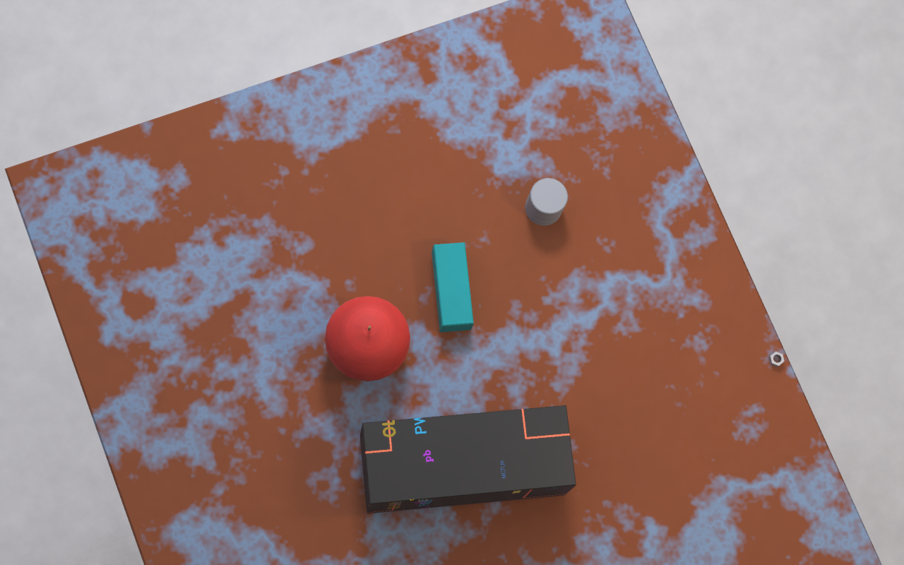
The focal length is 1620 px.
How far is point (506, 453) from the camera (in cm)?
150.7
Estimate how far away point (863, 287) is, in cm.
242.0
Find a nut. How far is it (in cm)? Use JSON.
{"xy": [780, 357], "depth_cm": 162.5}
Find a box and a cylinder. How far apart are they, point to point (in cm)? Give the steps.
Box: pixel (467, 459), depth ≈ 150.2 cm
Cylinder: pixel (546, 201), depth ≈ 160.7 cm
Gap across the image ≈ 25.6 cm
Depth gap = 160.7 - 150.2 = 10.5 cm
Straight-line distance = sqrt(gap across the image^2 + depth gap^2) = sqrt(25.6^2 + 10.5^2) = 27.7 cm
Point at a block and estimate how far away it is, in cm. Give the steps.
Pixel: (452, 287)
Edge pixels: (448, 243), (457, 331)
Apparent span = sqrt((457 - 448)^2 + (331 - 243)^2) = 88 px
Actual span ≈ 8.8 cm
Depth = focal length * actual span / apparent span = 1620 * 8.8 / 88 = 162.0 cm
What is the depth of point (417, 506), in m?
1.54
